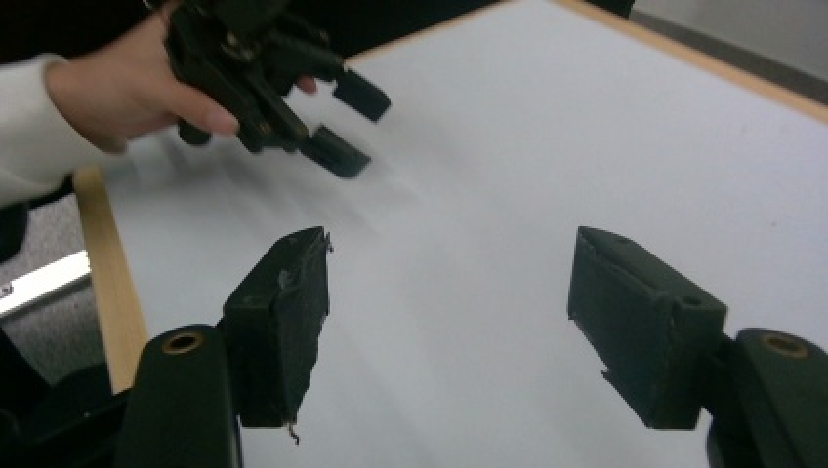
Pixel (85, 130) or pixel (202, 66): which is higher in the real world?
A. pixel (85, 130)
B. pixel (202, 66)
B
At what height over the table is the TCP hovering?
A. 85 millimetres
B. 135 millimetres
B
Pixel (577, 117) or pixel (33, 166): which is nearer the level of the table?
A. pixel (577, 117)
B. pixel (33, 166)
A
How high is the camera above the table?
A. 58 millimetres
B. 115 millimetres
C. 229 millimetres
C
